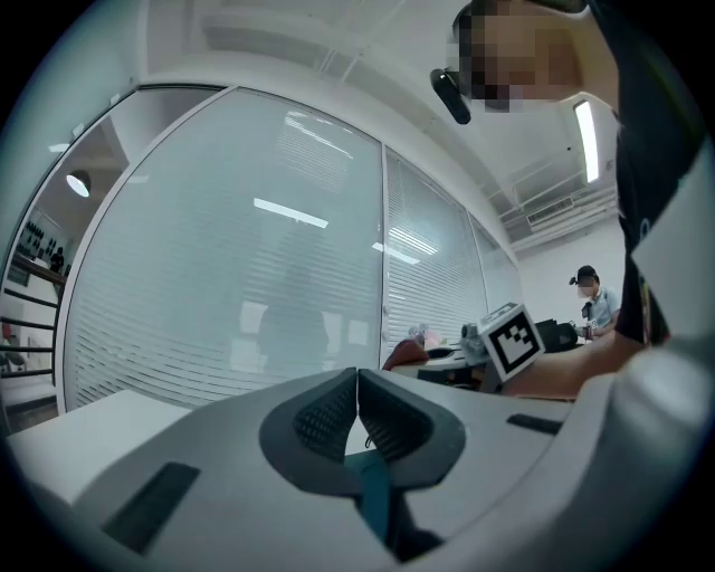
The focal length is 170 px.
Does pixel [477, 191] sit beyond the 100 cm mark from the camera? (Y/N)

Y.

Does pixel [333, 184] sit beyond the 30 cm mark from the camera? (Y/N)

Y.

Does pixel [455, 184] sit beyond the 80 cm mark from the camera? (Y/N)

Y.

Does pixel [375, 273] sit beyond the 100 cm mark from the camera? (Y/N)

N.

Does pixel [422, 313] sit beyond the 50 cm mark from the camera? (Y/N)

Y.

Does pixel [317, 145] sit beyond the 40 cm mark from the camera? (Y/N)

Y.

